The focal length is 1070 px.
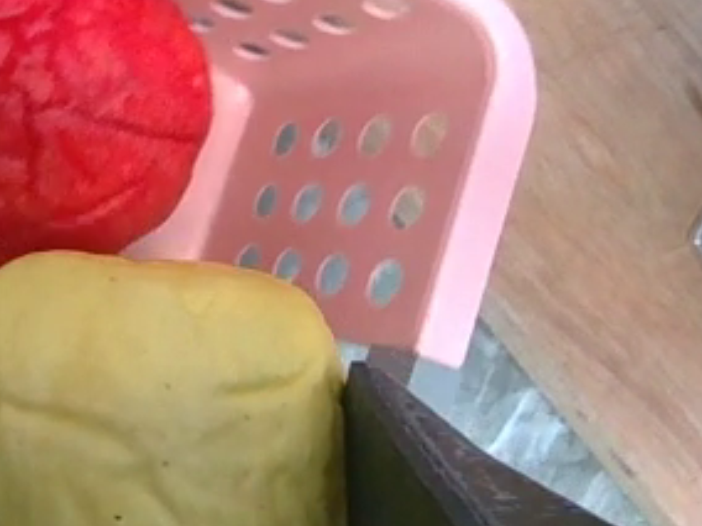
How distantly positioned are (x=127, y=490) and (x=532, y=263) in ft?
0.654

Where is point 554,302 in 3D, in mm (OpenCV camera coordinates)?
(54, 11, 308)

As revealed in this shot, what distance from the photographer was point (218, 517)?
122 millimetres

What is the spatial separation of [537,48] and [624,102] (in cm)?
3.6

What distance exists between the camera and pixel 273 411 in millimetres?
128

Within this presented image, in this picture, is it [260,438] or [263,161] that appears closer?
[260,438]

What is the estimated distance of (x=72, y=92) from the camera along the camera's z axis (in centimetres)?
16.7

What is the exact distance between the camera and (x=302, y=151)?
0.235m

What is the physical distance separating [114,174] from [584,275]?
17.4 cm

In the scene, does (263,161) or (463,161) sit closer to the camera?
(463,161)

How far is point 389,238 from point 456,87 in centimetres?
3.0

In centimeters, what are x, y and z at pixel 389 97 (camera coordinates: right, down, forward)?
(0.7, -3.3, 21.7)

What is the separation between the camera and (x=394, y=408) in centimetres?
12.6

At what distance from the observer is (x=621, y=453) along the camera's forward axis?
0.329m

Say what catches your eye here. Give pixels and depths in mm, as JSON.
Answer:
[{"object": "yellow fruit", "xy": [114, 505], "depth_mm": 117}, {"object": "red fruit", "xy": [23, 82], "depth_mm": 163}]

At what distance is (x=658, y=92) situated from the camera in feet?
1.071

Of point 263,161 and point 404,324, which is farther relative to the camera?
point 263,161

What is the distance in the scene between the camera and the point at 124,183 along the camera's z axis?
0.176 metres
